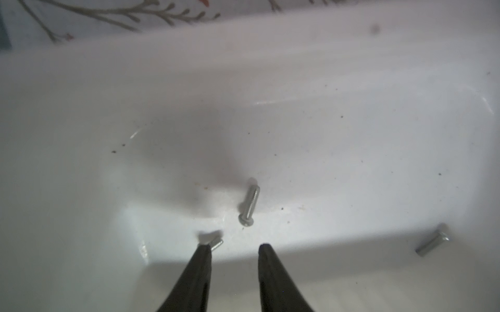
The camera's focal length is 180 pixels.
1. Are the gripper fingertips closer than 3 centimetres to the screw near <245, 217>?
Yes
